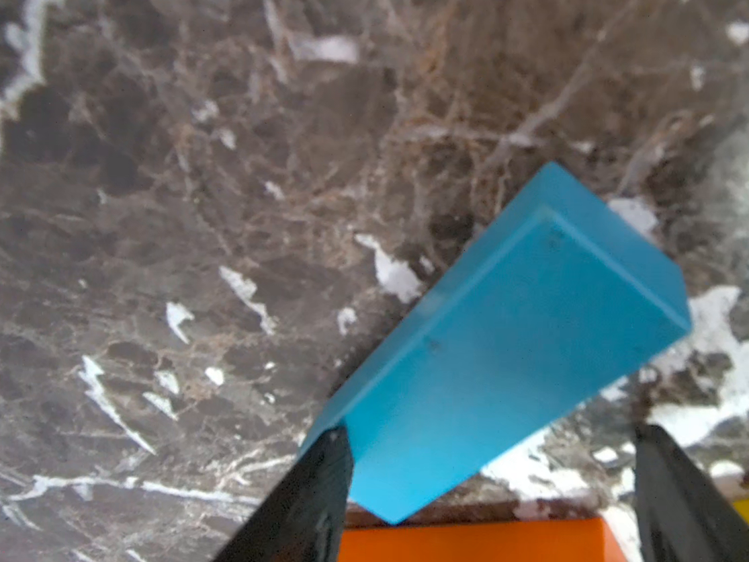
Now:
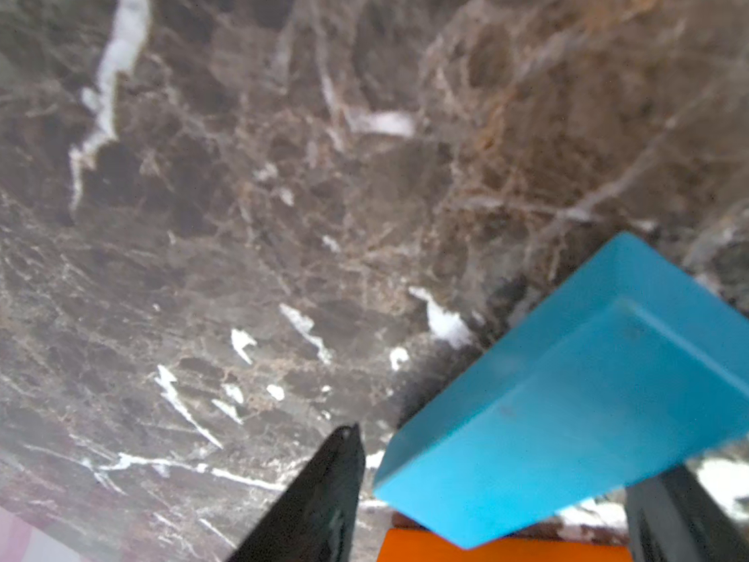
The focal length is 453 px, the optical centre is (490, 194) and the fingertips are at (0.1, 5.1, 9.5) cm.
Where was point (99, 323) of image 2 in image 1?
[15, 309]
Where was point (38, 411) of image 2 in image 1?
out of view
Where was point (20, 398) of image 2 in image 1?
out of view
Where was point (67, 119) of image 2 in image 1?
out of view
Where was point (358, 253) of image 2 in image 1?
[303, 199]
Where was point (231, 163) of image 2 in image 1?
[169, 103]
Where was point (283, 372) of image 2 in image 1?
[223, 350]
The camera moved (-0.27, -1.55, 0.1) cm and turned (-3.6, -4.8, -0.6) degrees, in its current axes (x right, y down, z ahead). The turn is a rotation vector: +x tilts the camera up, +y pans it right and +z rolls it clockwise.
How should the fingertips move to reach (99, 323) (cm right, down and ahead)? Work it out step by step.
Match in image 1: (15, 309)
Lens distortion: small
With the camera's turn undone = (15, 309) rotated by (3.6, 4.8, 0.6) degrees = (93, 267)
Disparity in y = 267 − 323 = -56 px
Pixels from centre = 267 − 194 = 73 px
Depth = (focal length × move down − pixels from centre × move ahead) / disparity = (453 × (-1.55) − 73 × 0.1) / (-56) = (-702.15 − 7.3) / (-56) = -709.45 / (-56) = 12.7 cm
Right of the camera ≈ -11.0 cm
Down from the camera ≈ 3.4 cm
From the fingertips = (right, down, depth) − fingertips = (-11.0, 3.4, 12.7) − (0.1, 5.1, 9.5) = (-11.1, -1.7, 3.2) cm
Between the fingers? no
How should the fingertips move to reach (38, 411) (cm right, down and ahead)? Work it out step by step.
Match in image 1: out of view, so can't triangulate
Estimated depth ≈ 19.1 cm
Right of the camera ≈ -19.2 cm
Down from the camera ≈ 8.6 cm
From the fingertips = (right, down, depth) − fingertips = (-19.2, 8.6, 19.1) − (0.1, 5.1, 9.5) = (-19.3, 3.5, 9.6) cm
Between the fingers? no
